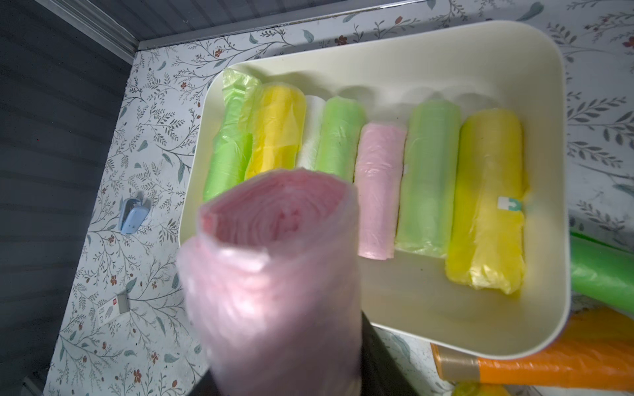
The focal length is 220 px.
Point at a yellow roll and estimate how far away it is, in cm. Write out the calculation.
Position in the image: (278, 114)
Opposite edges: (250, 129), (302, 136)
Apparent size = √((302 - 250)² + (136 - 129)²) = 52 px
Actual size ≈ 5.7 cm
Distance from the camera = focal length · actual size / apparent size = 220 · 5.7 / 52 = 24.1 cm
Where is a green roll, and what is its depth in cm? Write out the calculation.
Position in the image: (344, 113)
Opposite edges: (320, 134), (358, 142)
Apparent size = √((358 - 320)² + (142 - 134)²) = 39 px
Actual size ≈ 4.4 cm
Distance from the camera = focal length · actual size / apparent size = 220 · 4.4 / 39 = 24.8 cm
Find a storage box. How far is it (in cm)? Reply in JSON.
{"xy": [485, 65], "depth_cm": 22.2}
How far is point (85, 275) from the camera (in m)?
0.448
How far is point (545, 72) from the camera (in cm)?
18.4
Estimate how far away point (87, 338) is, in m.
0.416
